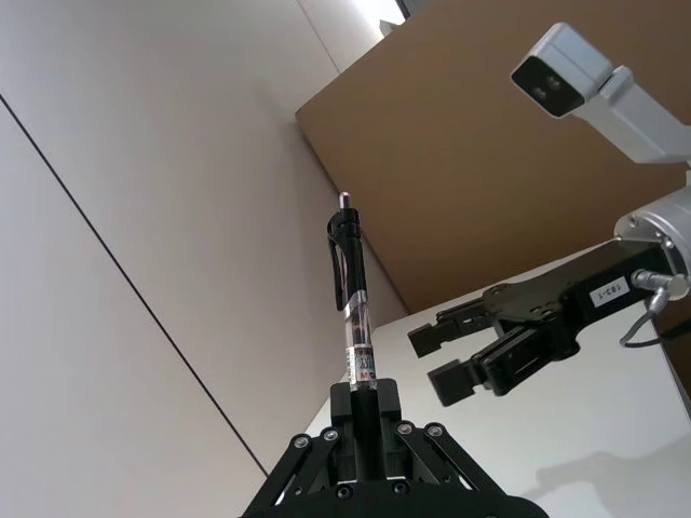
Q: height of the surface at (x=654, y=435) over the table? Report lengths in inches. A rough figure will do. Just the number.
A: 0
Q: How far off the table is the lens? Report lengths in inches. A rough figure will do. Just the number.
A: 12
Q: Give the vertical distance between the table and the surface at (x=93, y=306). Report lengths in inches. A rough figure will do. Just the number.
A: 12
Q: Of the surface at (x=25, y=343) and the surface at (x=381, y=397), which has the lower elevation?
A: surface at (x=381, y=397)
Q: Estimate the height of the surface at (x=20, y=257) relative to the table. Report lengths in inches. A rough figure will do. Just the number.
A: 16
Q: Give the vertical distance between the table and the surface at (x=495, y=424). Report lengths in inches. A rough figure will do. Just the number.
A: 0
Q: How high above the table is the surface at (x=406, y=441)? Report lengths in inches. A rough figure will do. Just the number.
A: 9
